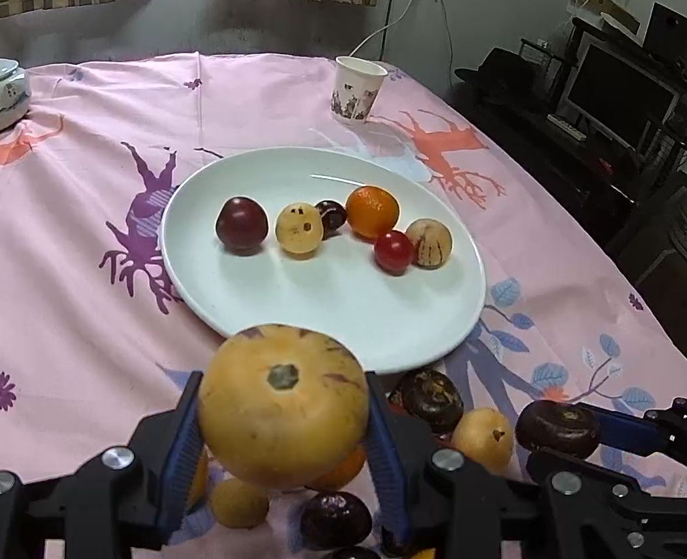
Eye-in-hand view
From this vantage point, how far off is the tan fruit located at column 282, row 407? ~9.2 cm
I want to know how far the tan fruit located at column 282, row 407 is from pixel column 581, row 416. ~15.4 cm
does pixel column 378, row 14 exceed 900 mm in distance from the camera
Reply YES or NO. YES
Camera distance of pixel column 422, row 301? ~32.2 cm
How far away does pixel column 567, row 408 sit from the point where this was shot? ~17.2 cm
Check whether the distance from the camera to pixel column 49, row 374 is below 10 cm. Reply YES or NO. NO
